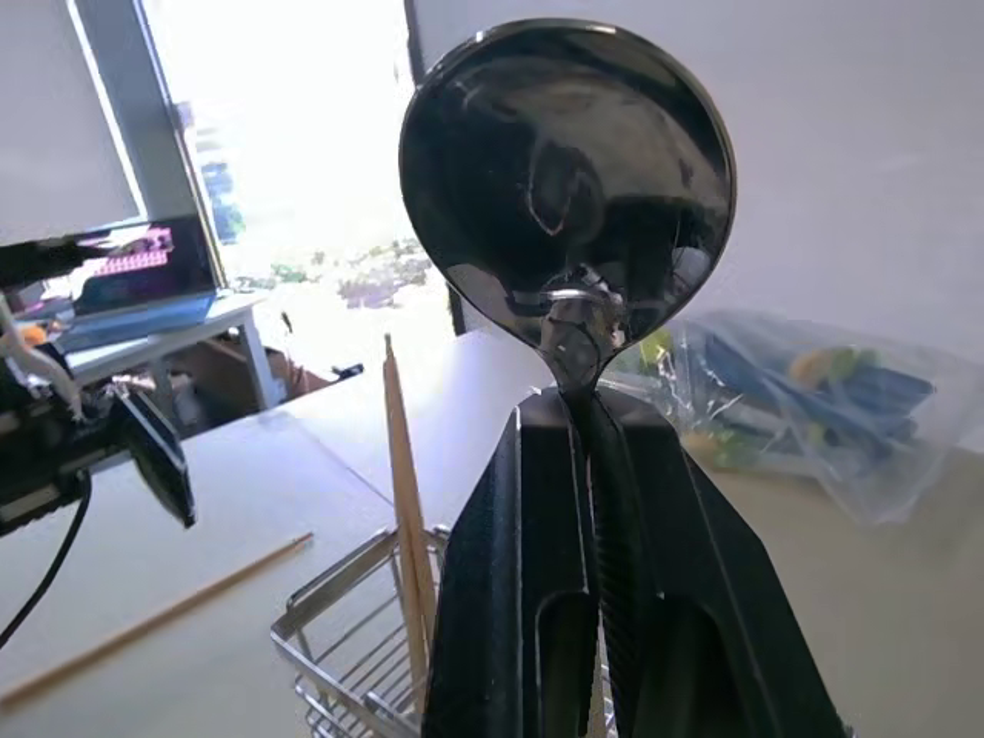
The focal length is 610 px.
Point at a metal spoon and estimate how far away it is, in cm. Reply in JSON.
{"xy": [569, 162], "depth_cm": 10.1}
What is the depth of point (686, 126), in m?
0.095
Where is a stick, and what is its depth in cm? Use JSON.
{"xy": [73, 668], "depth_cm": 44.3}
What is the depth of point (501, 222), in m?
0.106
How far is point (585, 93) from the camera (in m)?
0.097
